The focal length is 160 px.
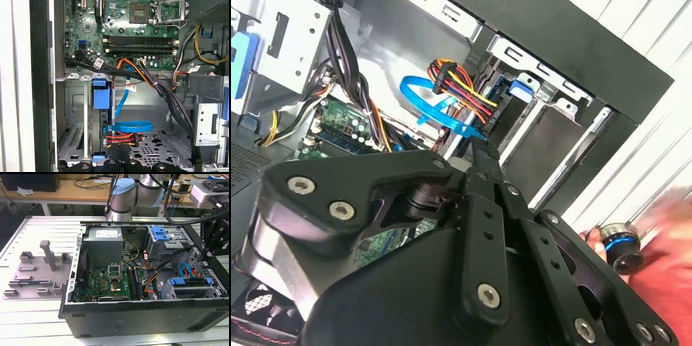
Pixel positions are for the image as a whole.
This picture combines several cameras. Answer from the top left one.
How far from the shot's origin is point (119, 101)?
383 millimetres

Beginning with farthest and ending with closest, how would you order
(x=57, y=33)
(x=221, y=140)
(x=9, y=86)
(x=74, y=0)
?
(x=9, y=86)
(x=74, y=0)
(x=57, y=33)
(x=221, y=140)

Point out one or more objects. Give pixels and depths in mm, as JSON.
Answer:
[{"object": "disk", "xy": [100, 98], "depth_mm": 220}]

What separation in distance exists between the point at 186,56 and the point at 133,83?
0.501 ft

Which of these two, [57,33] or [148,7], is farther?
[148,7]

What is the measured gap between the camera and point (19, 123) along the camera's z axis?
37.2cm

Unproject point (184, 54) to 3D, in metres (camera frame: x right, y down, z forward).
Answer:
(0.160, -0.071, 0.375)

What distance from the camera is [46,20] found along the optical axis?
0.193 m

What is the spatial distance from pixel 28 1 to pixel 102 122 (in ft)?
0.575

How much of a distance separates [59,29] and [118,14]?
127 mm

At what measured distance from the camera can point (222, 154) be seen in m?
0.236

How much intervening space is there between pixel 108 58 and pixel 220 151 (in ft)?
0.829

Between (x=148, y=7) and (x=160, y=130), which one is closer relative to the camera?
(x=148, y=7)

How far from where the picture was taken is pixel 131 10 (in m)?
0.350

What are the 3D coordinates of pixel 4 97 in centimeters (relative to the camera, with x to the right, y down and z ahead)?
(-25.4, 2.6, 36.4)

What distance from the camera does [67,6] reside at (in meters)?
0.339

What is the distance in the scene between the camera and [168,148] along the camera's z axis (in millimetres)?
309

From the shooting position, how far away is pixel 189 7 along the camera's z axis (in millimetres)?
327
